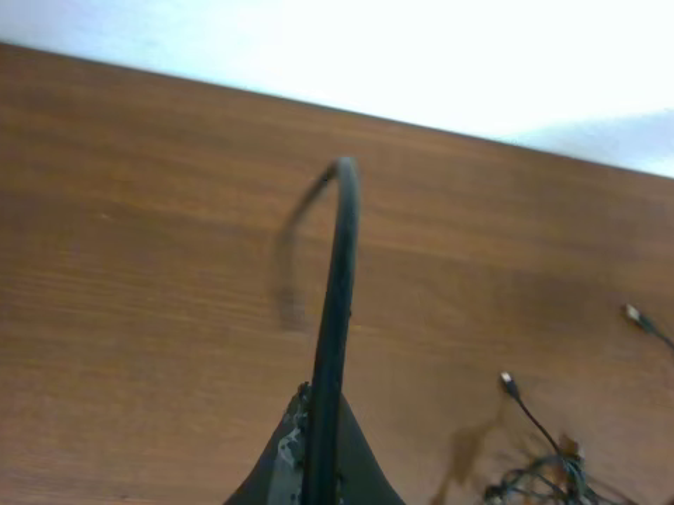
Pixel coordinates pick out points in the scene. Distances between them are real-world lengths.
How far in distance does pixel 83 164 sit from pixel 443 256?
1.205 ft

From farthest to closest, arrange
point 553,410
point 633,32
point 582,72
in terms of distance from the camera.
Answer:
point 553,410
point 582,72
point 633,32

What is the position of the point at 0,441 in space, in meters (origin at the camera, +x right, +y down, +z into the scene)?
(-0.268, 0.151, 0.355)

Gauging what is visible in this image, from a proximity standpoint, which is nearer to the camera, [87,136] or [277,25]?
[277,25]

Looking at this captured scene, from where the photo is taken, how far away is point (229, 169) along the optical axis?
460 mm

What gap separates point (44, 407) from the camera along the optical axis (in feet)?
1.204

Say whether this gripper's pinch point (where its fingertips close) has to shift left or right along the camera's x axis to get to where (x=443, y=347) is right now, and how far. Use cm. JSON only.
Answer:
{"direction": "right", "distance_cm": 10.6}

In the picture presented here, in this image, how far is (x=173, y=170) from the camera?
17.65 inches

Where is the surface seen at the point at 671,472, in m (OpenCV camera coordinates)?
(0.332, 0.218, 0.453)

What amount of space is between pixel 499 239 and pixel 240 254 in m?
0.273

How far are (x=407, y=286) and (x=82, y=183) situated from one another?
330 mm

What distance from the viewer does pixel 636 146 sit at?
1.688ft

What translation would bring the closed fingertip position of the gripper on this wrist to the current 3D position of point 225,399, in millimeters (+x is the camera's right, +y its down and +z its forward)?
(-95, 94, 300)

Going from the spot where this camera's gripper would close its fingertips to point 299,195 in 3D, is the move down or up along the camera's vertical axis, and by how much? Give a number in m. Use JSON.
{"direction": "up", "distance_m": 0.092}

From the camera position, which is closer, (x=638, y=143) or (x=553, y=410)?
(x=553, y=410)

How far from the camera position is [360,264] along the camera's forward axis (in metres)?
0.455

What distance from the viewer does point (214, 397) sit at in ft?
1.293

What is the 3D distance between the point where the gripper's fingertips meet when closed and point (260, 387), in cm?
32.7

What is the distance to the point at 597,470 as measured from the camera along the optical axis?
0.439 m

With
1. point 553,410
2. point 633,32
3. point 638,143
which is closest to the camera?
point 633,32

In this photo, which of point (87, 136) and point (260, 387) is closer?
point (260, 387)

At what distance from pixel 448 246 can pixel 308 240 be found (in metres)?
0.148

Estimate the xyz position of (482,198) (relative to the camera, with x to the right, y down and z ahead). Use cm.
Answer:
(16.0, -5.9, 50.5)

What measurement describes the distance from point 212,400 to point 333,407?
1.126 feet

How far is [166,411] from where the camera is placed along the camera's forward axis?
0.384 m

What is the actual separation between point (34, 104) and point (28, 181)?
0.275 ft

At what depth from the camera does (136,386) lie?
15.15 inches
